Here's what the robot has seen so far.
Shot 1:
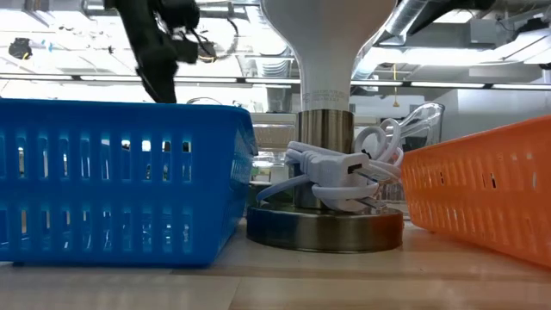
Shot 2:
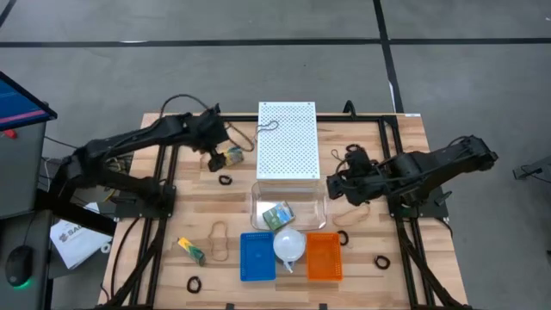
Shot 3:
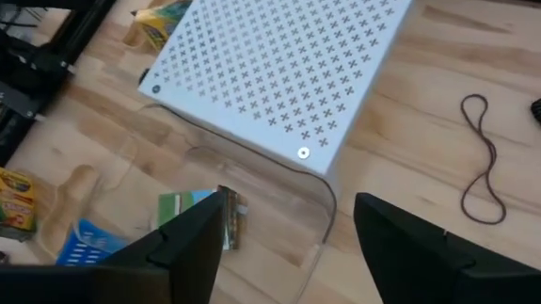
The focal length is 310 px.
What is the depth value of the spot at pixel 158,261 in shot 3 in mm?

about 60mm

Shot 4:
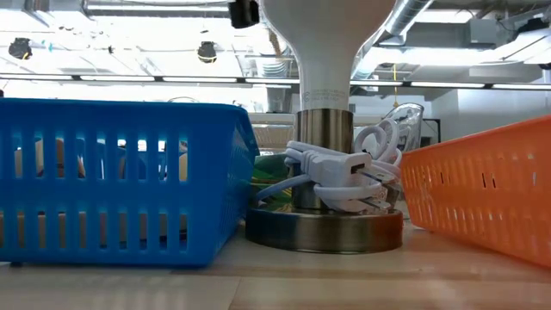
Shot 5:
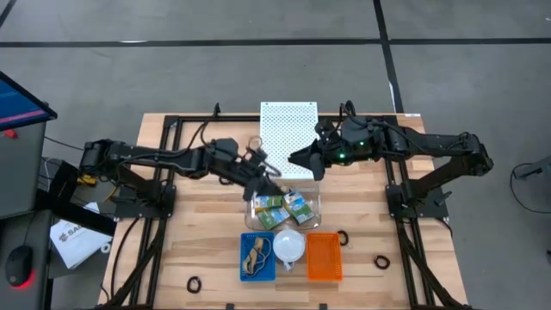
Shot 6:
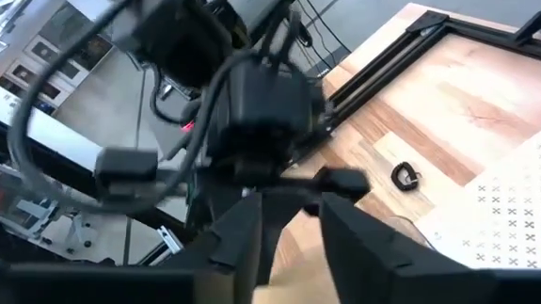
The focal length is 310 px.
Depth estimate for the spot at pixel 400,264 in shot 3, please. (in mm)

about 78mm

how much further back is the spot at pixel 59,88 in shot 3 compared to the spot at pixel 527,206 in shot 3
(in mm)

about 254mm

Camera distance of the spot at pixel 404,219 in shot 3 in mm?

about 81mm

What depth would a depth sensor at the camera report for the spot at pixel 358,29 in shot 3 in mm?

about 267mm

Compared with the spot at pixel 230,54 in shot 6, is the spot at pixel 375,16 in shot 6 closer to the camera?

no

